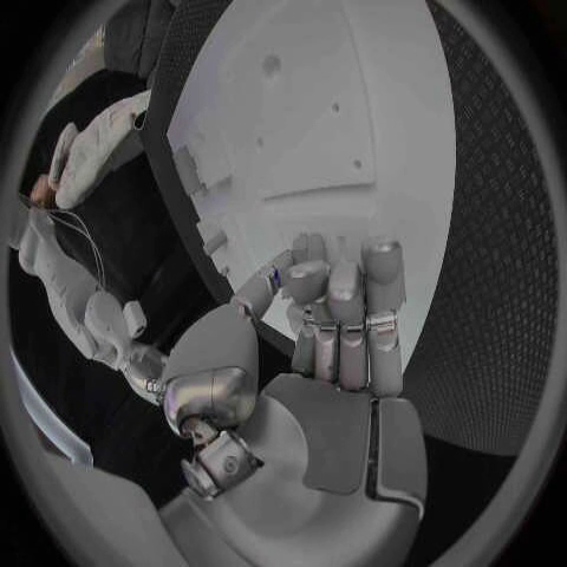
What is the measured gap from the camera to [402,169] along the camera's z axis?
0.07 m

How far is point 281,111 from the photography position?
0.292 feet

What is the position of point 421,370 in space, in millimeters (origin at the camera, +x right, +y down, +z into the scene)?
(156, 80, 136)

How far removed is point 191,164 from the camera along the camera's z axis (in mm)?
185

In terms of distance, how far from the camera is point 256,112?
0.332ft

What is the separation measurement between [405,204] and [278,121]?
0.10 m

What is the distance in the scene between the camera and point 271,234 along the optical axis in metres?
0.18

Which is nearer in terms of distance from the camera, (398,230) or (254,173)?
(398,230)

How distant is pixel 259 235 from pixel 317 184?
0.11 m

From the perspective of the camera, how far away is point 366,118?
6.4cm

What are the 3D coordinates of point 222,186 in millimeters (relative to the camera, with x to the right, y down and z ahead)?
(-86, -106, 191)

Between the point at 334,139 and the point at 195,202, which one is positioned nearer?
the point at 334,139

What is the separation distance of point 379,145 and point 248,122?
0.11 meters

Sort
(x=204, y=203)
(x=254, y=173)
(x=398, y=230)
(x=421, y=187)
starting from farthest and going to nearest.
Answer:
(x=204, y=203) > (x=254, y=173) > (x=398, y=230) > (x=421, y=187)

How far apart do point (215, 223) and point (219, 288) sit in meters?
0.33

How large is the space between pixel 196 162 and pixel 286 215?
0.16 meters

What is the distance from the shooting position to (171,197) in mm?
381

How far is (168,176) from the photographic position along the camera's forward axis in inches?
12.68

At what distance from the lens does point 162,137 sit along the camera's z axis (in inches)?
9.20

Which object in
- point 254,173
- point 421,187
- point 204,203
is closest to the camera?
point 421,187

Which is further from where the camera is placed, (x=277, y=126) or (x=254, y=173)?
(x=254, y=173)

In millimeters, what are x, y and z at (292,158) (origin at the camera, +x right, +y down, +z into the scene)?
(4, -76, 107)

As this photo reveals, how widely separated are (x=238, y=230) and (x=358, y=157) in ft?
0.59
